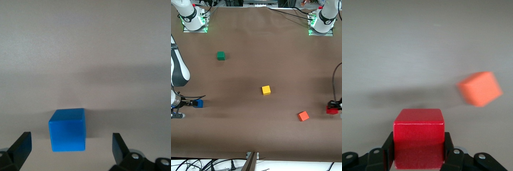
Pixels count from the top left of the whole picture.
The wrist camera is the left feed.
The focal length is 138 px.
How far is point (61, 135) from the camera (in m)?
0.201
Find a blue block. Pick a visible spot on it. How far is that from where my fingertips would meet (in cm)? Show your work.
Where the fingertips would meet: pixel (73, 136), depth ~ 16.4 cm
Blue block: pixel (68, 130), depth ~ 20.0 cm
Ahead = object depth - fingertip depth = 20.0 - 16.4 = 3.6 cm
Right of the fingertips ~ -1.0 cm
Down from the fingertips ~ 0.5 cm
Straight-line distance = sqrt(ahead**2 + right**2 + down**2) = sqrt(3.6**2 + (-1.0)**2 + 0.5**2) = 3.8 cm
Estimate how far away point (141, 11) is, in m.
0.209
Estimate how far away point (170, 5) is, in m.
0.206
